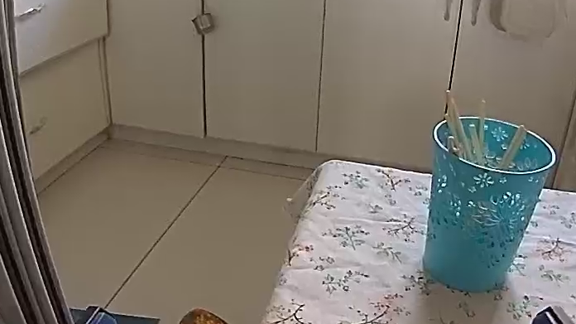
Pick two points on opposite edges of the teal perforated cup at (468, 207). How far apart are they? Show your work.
Physical span ≈ 11.2 cm
Edge pixels: (428, 202), (531, 216)
Span in the image = √((531 - 428)² + (216 - 202)²) = 104 px
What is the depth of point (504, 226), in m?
0.502
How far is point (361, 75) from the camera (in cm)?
144.9
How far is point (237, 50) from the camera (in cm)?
148.5
